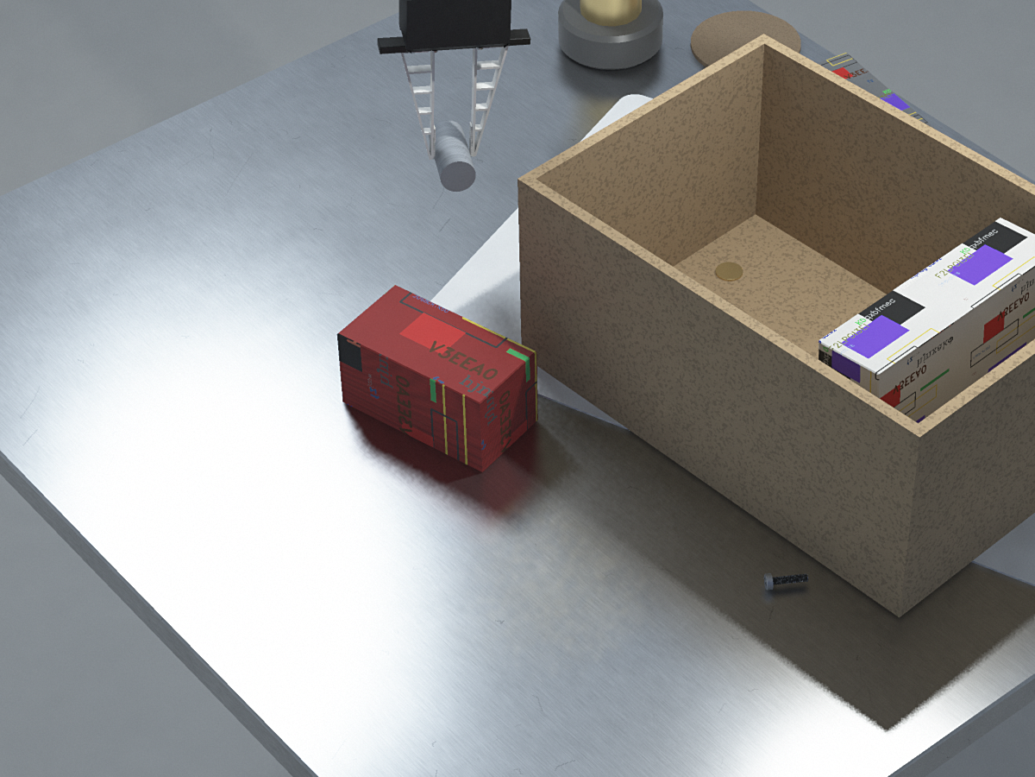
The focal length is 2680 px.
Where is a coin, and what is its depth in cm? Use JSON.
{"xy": [729, 271], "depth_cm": 211.3}
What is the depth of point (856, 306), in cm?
208.2
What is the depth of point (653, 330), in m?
1.899
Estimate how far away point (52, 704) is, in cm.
269.1
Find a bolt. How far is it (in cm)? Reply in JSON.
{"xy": [783, 579], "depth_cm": 186.3}
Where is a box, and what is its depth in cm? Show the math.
Pixel: (438, 377)
Edges: (343, 329), (532, 423)
Span in pixels = √((532 - 343)² + (423 - 329)²) = 211 px
Physical span ≈ 15.6 cm
Depth = focal length × physical span / span in pixels = 2680 × 15.6 / 211 = 198.1 cm
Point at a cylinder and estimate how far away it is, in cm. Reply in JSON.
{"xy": [453, 156], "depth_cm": 202.5}
